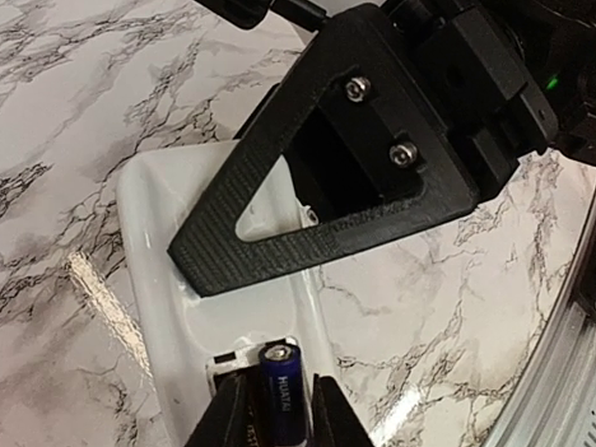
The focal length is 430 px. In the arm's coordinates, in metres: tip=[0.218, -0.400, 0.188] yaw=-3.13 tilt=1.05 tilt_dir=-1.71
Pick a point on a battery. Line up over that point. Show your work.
Battery: pixel (278, 373)
Spot straight below the gripper: (279, 395)
Gap right in the image: about -0.002 m
Gap up in the image: about 0.005 m
Image right, in the arm's axes = (cos(yaw), sin(yaw)) = (cos(-3.13), sin(-3.13)) = (-1.000, -0.012)
Image up, in the arm's axes = (-sin(yaw), cos(yaw)) = (0.012, -1.000)
Move = gap right * image right + gap up * image up = -0.002 * (-1.000, -0.012) + 0.005 * (0.012, -1.000) = (0.002, -0.005) m
Target = tip + move = (0.218, -0.400) + (0.002, -0.005) = (0.220, -0.405) m
Length of the move = sqrt(0.002^2 + (-0.005)^2) = 0.005 m
Lined up to begin with (within 0.02 m)? 0.005 < 0.02, so yes
